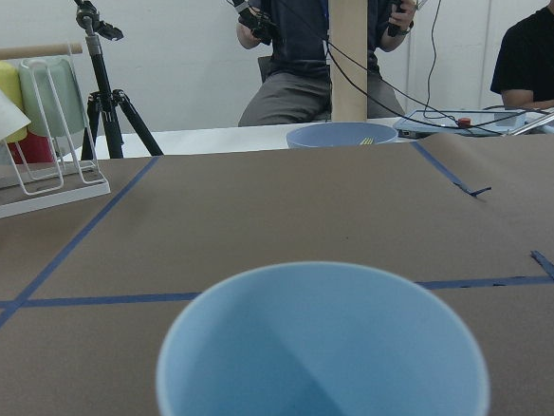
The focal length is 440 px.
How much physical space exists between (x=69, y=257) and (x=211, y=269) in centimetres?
13.8

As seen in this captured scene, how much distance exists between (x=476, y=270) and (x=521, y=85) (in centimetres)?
142.3

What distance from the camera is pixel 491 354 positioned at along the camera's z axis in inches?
9.89

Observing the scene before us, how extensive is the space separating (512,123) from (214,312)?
108.1 centimetres

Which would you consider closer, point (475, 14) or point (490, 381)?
point (490, 381)

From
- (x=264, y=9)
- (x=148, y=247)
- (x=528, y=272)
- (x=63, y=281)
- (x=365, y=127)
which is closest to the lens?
(x=528, y=272)

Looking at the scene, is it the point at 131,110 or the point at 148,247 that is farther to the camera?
the point at 131,110

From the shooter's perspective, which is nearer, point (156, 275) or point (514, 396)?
point (514, 396)

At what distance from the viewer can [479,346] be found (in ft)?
0.848

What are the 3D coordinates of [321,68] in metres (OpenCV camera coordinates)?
(0.151, -0.477, 1.520)

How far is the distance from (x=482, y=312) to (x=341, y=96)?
1020mm

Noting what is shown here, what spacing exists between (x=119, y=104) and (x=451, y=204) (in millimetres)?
638

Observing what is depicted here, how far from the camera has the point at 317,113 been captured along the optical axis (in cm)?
154.1

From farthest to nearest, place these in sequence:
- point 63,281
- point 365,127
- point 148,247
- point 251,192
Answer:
1. point 365,127
2. point 251,192
3. point 148,247
4. point 63,281

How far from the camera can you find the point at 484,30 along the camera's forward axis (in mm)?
2306

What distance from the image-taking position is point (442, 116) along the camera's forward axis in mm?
1155

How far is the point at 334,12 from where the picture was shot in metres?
1.165

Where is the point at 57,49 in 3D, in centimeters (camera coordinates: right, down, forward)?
(-26.1, -18.7, 52.7)

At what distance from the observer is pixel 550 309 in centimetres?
28.6

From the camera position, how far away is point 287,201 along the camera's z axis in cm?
49.0

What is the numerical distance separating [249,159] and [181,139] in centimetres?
63.9

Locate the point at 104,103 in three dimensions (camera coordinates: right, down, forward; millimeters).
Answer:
(-316, -192, 814)

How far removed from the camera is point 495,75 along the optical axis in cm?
156.6
